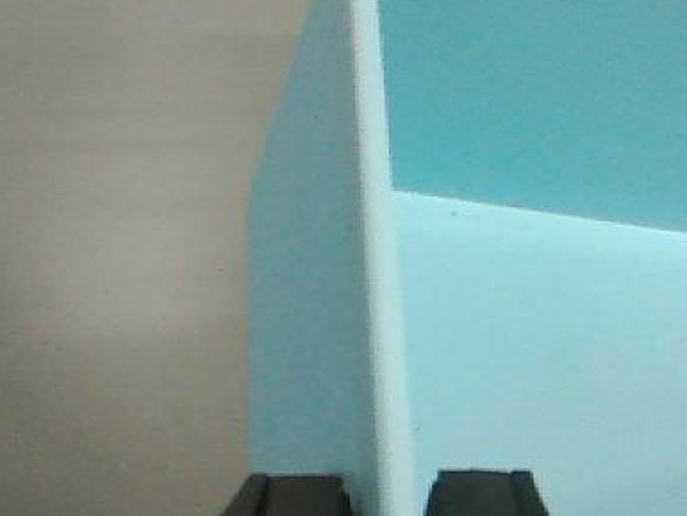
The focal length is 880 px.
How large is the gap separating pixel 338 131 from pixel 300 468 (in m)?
0.058

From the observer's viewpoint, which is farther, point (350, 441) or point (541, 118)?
point (541, 118)

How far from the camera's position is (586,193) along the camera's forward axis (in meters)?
0.240

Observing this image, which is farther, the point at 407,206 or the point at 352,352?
the point at 407,206

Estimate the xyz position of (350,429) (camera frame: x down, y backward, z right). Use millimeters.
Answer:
(22, -114, 1)

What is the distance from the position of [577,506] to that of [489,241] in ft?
0.245

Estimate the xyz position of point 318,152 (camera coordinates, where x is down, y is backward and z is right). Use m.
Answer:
(-0.018, -0.151, -0.004)

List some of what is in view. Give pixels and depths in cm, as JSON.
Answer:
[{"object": "pale blue bin", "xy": [680, 425], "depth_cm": 23.2}]

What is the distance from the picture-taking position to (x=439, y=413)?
0.211 m

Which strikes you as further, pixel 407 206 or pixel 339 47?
pixel 407 206

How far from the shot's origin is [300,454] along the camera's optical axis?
0.148m

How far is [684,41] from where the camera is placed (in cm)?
19.5

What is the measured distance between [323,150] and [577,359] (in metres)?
0.116

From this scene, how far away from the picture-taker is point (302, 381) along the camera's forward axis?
0.514 ft

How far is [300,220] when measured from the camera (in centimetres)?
17.0

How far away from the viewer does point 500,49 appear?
0.647 feet

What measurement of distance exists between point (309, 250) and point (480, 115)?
7.8cm

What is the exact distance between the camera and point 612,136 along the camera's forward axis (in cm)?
22.0
